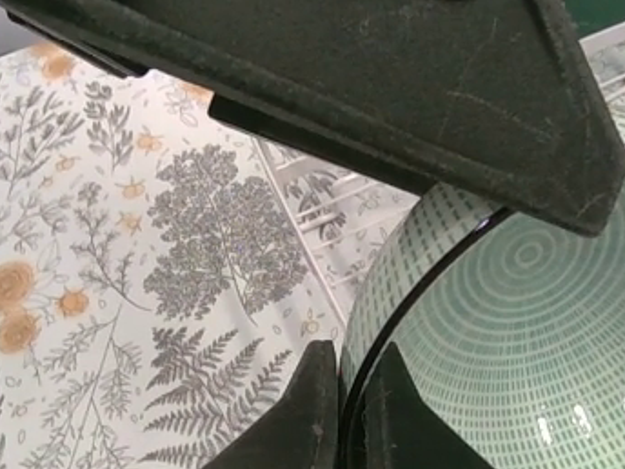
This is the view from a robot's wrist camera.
farthest of the point at (609, 99) and the point at (471, 111): The point at (609, 99).
camera depth of the point at (560, 293): 0.171m.
distance camera to the point at (59, 159): 0.552m.
